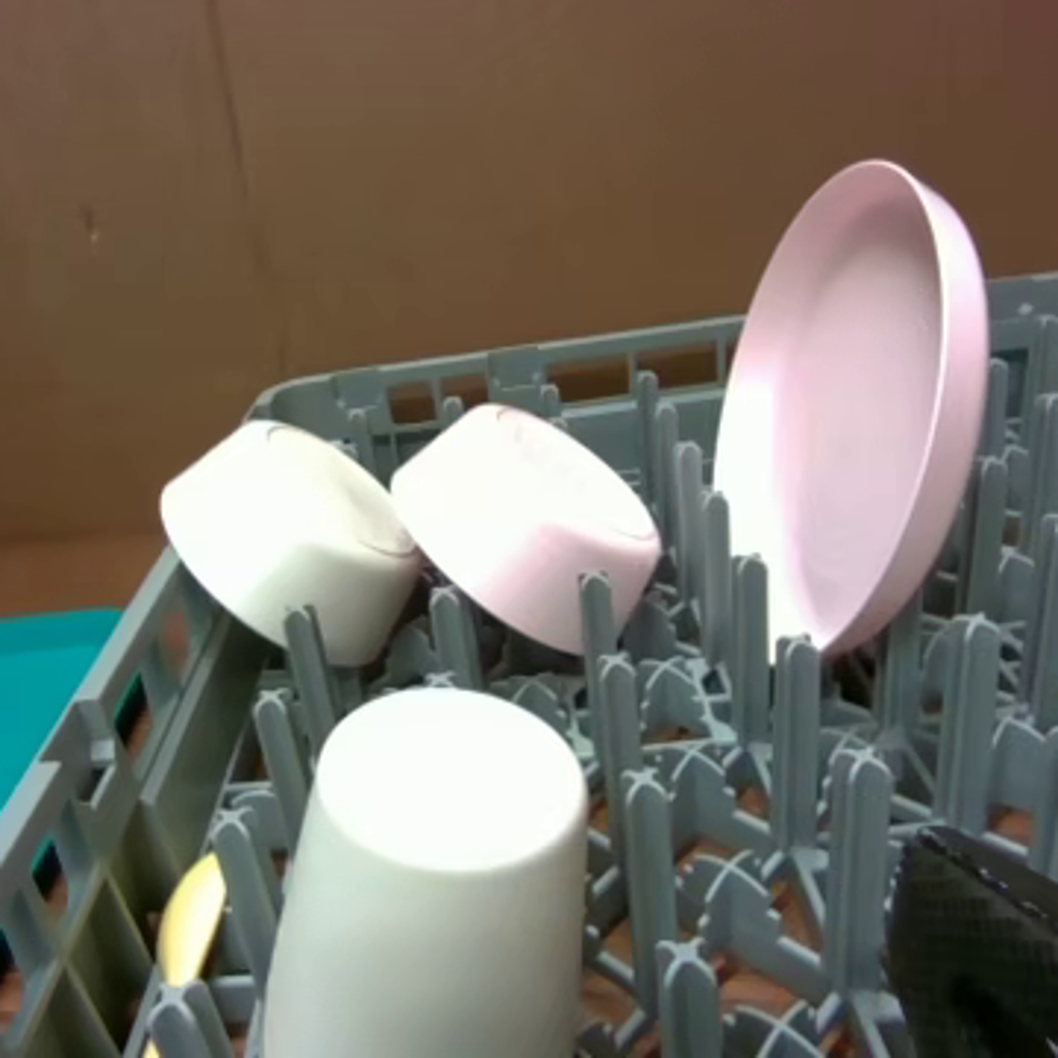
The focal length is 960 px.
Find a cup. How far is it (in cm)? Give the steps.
Location: (427, 944)
Edge pixels: (293, 870), (584, 879)
Size in pixels = sqrt((584 - 293)**2 + (879 - 870)**2) = 291 px
Physical size ~ 6.0 cm
Distance from the camera = focal length * physical size / size in pixels = 960 * 6.0 / 291 = 19.8 cm
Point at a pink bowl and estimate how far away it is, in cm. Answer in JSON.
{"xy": [859, 368], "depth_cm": 37.0}
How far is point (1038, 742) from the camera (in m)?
0.307
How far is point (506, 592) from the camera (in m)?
0.358
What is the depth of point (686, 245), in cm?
54.9
